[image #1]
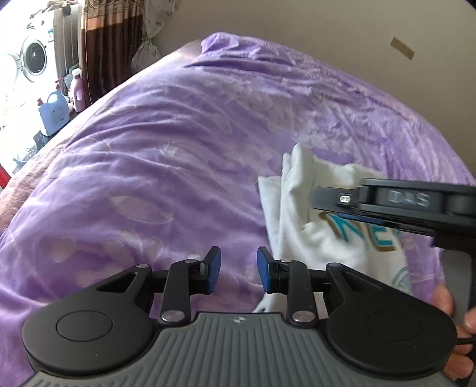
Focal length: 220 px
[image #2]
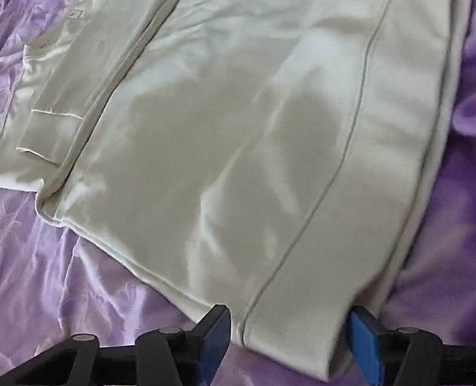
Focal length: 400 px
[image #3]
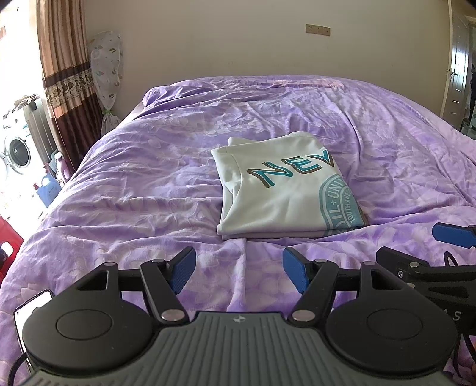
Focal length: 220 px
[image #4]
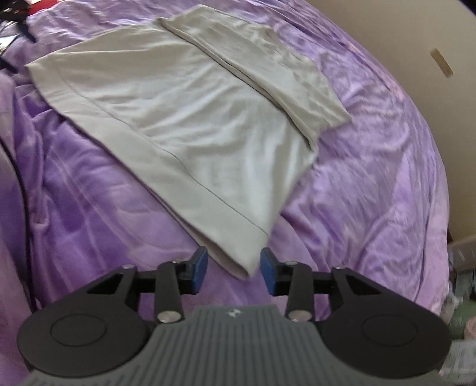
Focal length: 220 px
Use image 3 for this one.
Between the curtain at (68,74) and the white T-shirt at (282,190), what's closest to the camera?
The white T-shirt, I think.

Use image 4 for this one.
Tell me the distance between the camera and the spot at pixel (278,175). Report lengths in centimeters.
The camera is 35.8 cm from the spot at pixel (278,175).

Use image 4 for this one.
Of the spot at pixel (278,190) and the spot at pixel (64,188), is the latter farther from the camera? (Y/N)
N

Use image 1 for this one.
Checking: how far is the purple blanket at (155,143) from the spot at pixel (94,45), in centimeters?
Roughly 122.2 cm in a straight line.

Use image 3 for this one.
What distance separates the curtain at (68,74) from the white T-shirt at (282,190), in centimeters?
Somewhere around 170.0 cm.

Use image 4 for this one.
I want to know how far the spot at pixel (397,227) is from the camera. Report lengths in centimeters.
I'd say 45.2 cm.

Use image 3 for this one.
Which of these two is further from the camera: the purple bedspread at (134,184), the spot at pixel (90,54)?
The spot at pixel (90,54).

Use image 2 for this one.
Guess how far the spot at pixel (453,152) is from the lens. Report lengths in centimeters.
It's roughly 16.7 cm from the lens.

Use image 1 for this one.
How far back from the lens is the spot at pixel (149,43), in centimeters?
It's about 132.0 cm away.

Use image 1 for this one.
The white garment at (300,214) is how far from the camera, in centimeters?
24.8 cm or so.

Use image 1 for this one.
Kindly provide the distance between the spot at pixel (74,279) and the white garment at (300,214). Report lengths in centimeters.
Straight line: 23.8 cm.

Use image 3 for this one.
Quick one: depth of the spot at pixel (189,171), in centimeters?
Depth: 46.8 cm.

